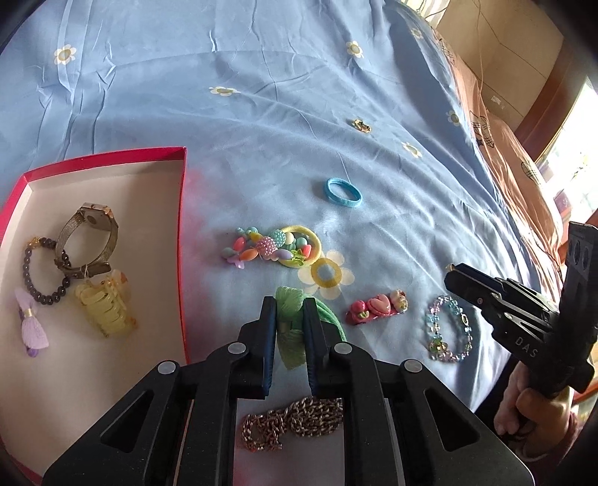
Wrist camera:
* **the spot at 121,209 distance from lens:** 15.7 cm
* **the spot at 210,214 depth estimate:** 18.0 cm
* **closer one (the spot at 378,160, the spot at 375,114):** The spot at 378,160
